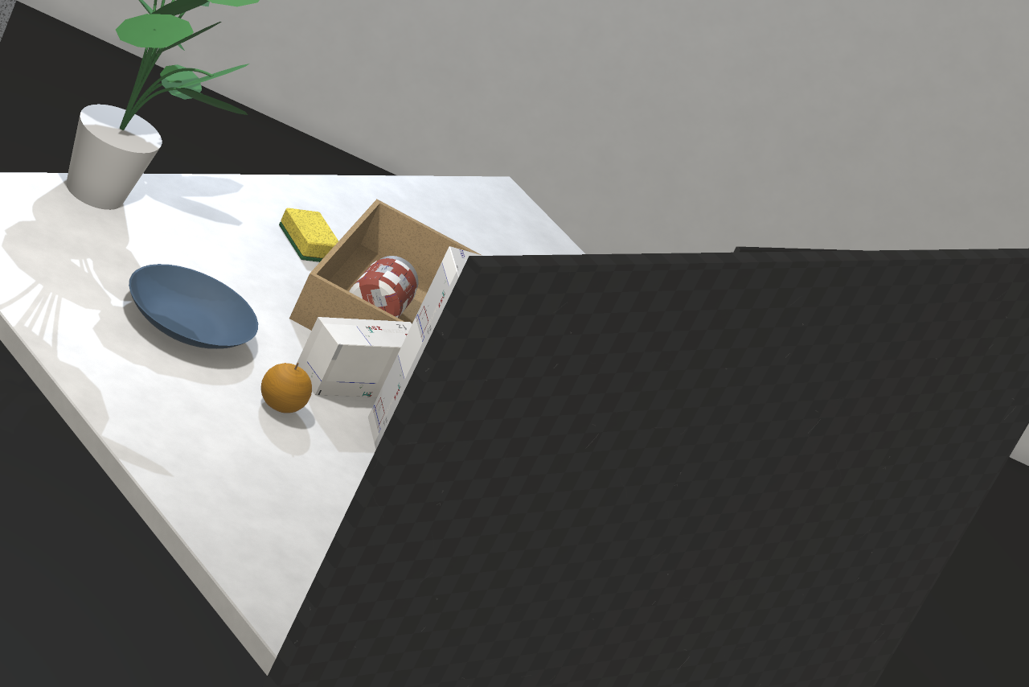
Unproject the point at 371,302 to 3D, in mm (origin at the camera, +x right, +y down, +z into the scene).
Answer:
(-195, -56, 4631)

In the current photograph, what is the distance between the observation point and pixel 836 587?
4.523 meters

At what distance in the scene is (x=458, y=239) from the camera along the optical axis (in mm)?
5003

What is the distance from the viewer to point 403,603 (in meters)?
3.952

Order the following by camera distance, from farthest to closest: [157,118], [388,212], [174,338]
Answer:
[157,118]
[388,212]
[174,338]

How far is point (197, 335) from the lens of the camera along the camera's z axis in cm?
445.0

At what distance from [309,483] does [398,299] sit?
0.441 metres

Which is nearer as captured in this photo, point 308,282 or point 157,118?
point 308,282

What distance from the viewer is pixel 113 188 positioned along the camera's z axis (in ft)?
15.136

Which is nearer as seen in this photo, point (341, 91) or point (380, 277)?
point (380, 277)

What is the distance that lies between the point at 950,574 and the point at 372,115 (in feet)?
5.012

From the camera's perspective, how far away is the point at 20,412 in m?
5.763

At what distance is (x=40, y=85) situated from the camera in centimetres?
678.6

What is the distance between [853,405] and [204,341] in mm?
852

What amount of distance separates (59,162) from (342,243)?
1997mm

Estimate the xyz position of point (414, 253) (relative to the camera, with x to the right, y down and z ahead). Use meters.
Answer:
(-0.142, -0.127, 4.837)

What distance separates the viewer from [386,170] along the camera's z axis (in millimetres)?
7108
